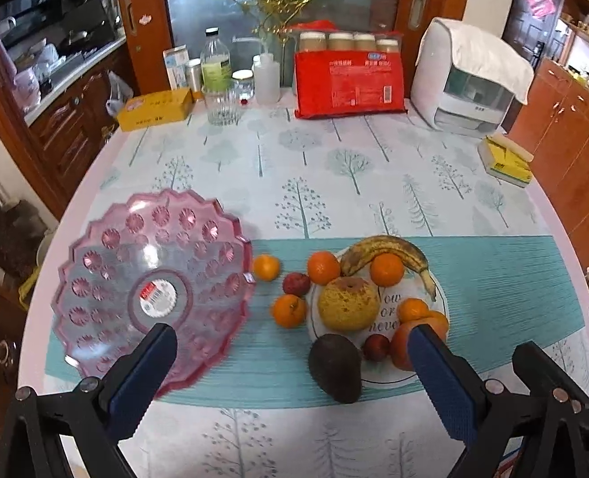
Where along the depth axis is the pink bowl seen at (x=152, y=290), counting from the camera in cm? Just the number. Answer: 34
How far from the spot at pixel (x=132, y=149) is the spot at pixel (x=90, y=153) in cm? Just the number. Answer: 118
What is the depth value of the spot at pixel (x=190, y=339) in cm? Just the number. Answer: 29
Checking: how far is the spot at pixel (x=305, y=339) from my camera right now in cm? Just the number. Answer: 32
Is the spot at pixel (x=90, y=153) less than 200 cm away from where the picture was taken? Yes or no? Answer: Yes.
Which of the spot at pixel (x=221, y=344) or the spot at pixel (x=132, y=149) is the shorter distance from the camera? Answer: spot at pixel (x=221, y=344)
